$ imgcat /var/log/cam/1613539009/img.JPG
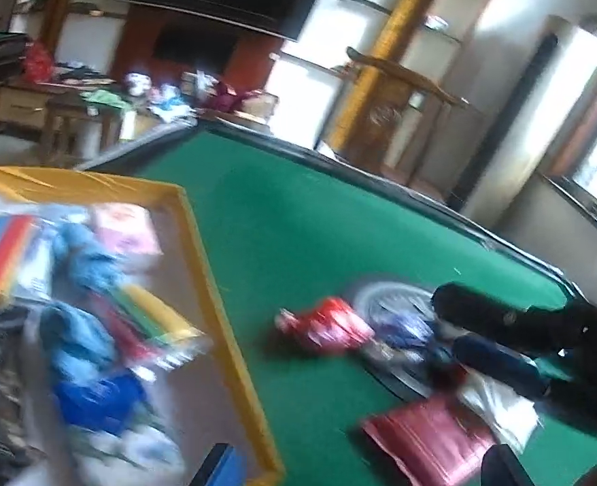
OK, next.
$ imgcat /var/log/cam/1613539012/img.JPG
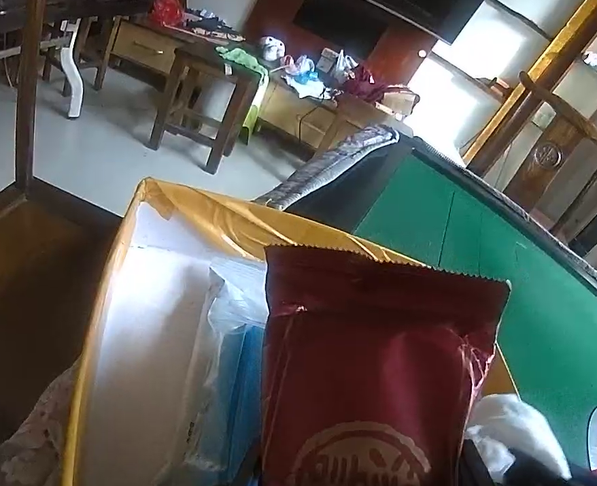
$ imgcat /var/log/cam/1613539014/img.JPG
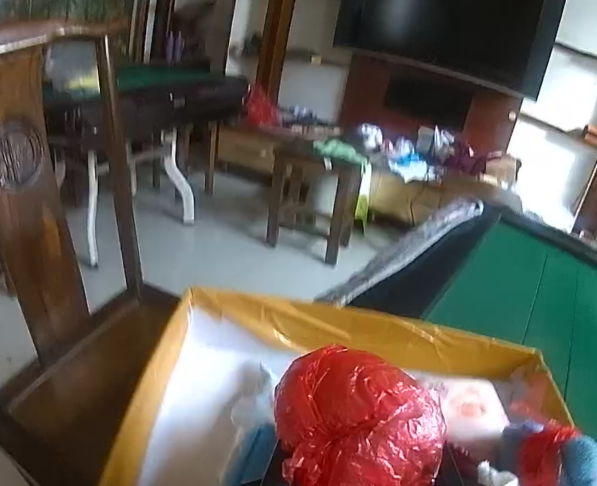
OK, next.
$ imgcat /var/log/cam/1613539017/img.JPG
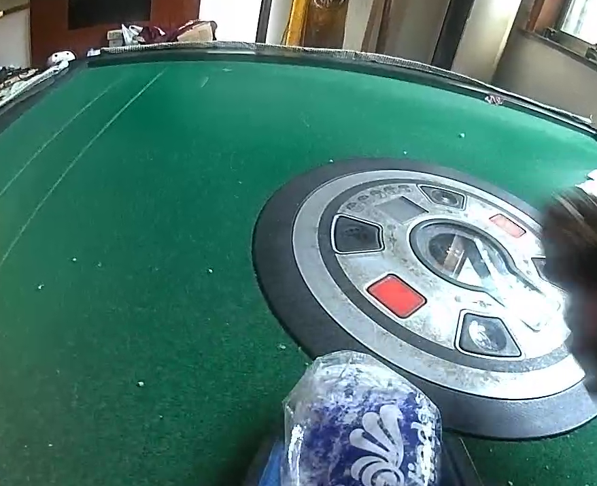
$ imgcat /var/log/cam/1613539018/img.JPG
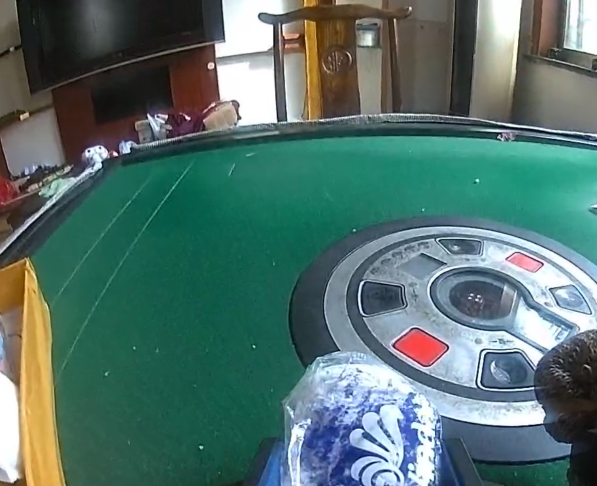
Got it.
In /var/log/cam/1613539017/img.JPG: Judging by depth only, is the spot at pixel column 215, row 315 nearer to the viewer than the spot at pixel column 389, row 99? yes
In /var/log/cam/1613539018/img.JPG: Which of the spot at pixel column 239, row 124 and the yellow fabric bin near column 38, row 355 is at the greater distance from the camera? spot at pixel column 239, row 124
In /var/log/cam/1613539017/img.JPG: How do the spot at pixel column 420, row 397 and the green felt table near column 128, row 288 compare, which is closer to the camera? spot at pixel column 420, row 397
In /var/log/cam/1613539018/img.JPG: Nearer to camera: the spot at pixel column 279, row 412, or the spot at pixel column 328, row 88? spot at pixel column 279, row 412
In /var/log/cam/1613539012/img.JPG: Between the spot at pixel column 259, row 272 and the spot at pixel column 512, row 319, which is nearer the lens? spot at pixel column 259, row 272
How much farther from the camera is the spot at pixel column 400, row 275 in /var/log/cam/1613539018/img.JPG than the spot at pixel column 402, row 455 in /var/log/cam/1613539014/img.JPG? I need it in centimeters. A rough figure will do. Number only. 18
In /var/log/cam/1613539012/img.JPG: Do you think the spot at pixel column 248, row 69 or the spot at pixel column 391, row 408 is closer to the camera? spot at pixel column 391, row 408
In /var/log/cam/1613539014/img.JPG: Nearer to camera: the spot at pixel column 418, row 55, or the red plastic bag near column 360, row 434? red plastic bag near column 360, row 434
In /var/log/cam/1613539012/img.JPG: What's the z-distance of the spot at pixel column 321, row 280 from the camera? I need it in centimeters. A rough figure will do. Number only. 11
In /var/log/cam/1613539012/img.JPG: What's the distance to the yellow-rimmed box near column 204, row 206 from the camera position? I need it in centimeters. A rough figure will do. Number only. 21
